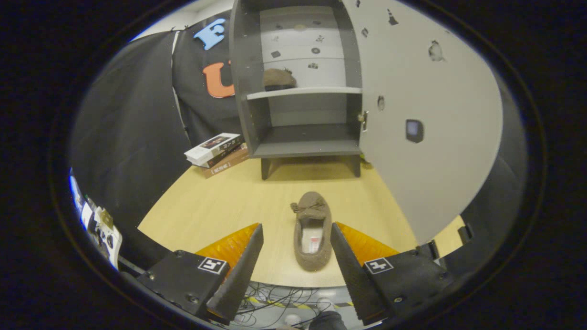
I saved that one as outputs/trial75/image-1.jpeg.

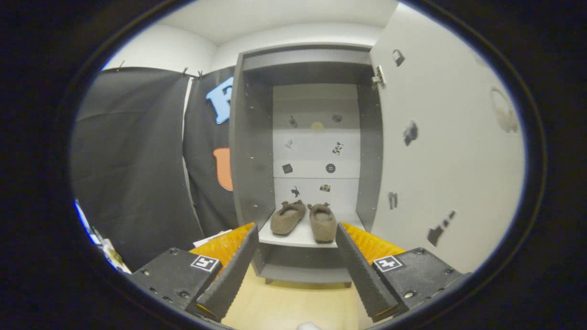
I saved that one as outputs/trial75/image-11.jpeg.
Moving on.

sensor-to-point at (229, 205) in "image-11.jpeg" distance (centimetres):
89
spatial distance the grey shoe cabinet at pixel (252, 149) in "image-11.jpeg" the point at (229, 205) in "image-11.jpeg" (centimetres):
62
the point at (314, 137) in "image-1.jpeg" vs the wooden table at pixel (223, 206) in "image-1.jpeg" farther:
point at (314, 137) in "image-1.jpeg"
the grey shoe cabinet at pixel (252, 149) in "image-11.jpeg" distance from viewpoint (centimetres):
46
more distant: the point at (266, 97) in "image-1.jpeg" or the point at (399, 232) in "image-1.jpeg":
point at (266, 97) in "image-1.jpeg"
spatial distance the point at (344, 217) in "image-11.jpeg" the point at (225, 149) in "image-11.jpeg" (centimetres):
80
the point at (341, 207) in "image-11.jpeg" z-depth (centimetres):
64
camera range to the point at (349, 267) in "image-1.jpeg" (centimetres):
8
